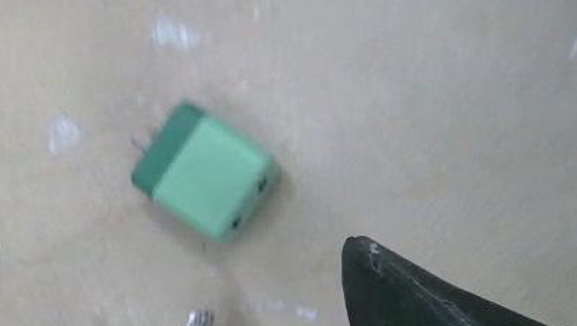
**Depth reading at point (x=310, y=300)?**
24.7 cm.

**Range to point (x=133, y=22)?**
28.8 cm.

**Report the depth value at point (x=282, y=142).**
26.3 cm.

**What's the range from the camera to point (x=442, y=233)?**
24.5 cm.

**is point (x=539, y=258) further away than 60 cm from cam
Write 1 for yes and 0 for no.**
0

